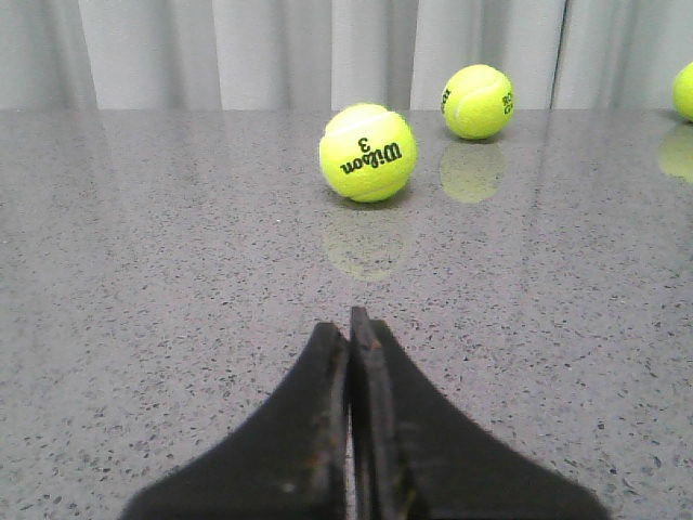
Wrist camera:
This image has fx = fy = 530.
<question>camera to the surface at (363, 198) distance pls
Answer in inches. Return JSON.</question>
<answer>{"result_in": 15.0}</answer>
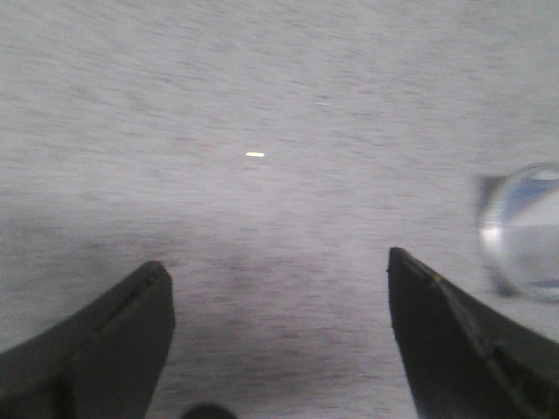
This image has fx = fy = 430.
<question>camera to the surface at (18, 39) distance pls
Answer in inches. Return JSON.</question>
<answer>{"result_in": 8.3}</answer>
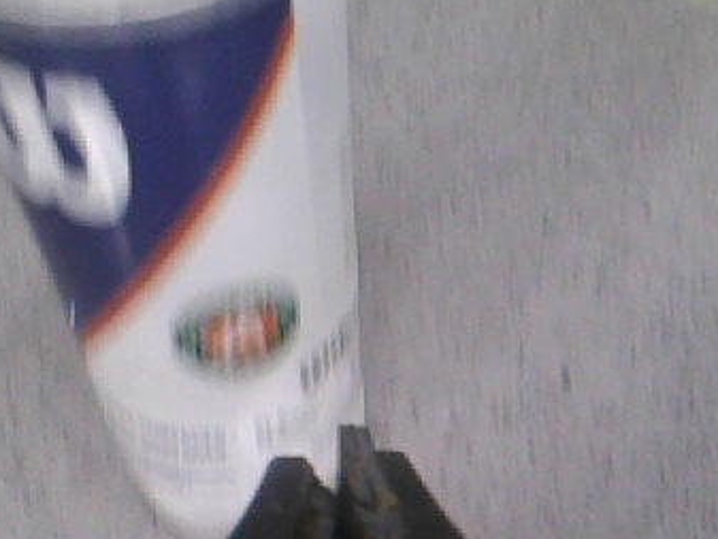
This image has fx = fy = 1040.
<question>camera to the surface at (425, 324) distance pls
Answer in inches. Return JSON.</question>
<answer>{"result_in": 14.3}</answer>
